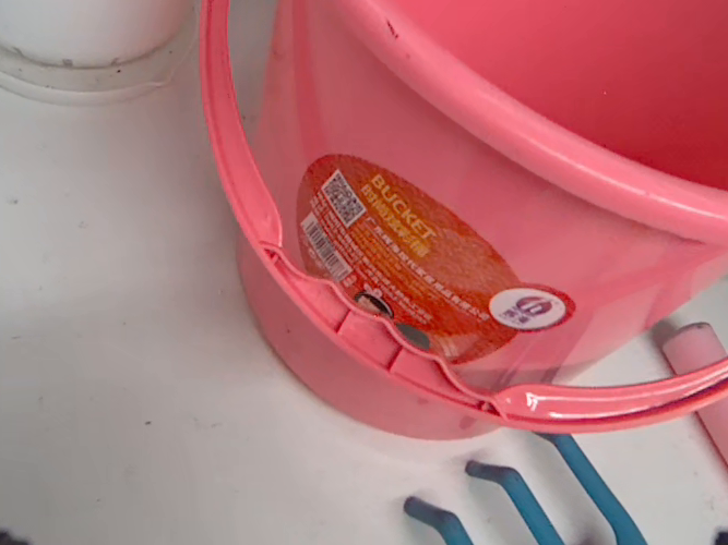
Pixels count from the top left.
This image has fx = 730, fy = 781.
Checking: how far is the point at (556, 212) from my camera right now?
(A) 17.5 centimeters (B) 24.6 centimeters

(A)

Give the depth of the point at (720, 370) relative to the camera.
(A) 36.5 centimeters (B) 21.9 centimeters

(B)

Range to the point at (601, 496)?
(A) 29.9 centimeters (B) 16.0 centimeters

(A)

